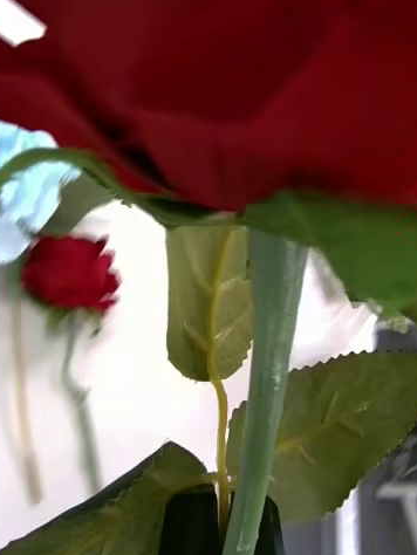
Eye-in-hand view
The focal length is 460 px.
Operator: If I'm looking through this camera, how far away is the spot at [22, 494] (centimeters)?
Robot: approx. 35.5 cm
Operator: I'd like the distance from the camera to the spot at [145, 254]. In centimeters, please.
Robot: approx. 52.7 cm
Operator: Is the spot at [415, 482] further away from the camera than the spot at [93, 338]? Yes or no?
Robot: yes
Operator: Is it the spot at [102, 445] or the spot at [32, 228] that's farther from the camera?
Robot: the spot at [102, 445]
